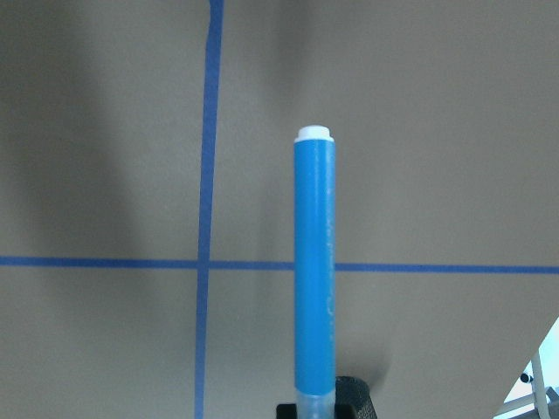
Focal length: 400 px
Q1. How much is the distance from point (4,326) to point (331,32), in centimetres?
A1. about 37.5 centimetres

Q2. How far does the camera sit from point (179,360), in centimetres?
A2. about 41.6 centimetres

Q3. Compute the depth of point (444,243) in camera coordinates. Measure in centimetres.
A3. about 38.1 centimetres

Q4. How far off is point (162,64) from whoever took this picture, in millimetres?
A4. about 272 millimetres

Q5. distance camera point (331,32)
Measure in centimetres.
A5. about 27.5 centimetres

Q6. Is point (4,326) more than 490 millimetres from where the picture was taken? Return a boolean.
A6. false

